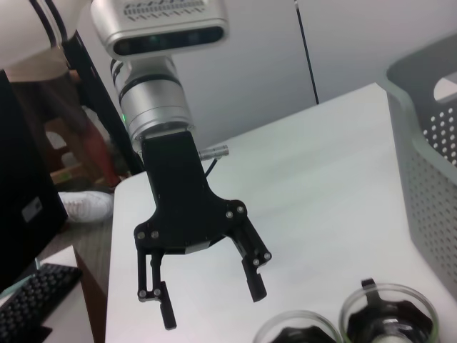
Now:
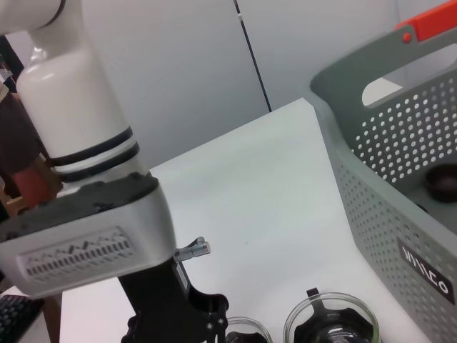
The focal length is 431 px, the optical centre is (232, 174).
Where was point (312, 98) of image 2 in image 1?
[389, 86]
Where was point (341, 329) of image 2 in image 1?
[396, 320]
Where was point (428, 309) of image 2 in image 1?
out of view
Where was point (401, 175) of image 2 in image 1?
out of view
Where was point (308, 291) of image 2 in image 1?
[362, 282]
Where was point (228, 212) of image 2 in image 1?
[277, 199]
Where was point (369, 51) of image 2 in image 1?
[446, 44]
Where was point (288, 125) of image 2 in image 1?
[340, 118]
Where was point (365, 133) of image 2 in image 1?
[433, 128]
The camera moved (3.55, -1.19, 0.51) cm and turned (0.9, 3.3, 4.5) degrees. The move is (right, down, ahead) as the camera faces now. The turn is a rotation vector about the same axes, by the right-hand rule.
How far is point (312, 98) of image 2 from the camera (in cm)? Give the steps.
Same point in image 1: (389, 86)
Lens distortion: small
With the camera's turn undone = (389, 86) rotated by (-0.9, -3.3, -4.5) degrees = (354, 84)
Shift in x = 354 − 312 = 42 px
Pixels from centre = 354 − 232 = 122 px
Depth = (focal length × move right − pixels from centre × move ahead) / shift = (431 × 3.55 − 122 × 0.51) / 42 = (1530.05 − 62.22) / 42 = 1467.83 / 42 = 34.9 cm
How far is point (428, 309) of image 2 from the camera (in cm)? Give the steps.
Same point in image 1: out of view, so can't triangulate
Estimated depth ≈ 32.3 cm
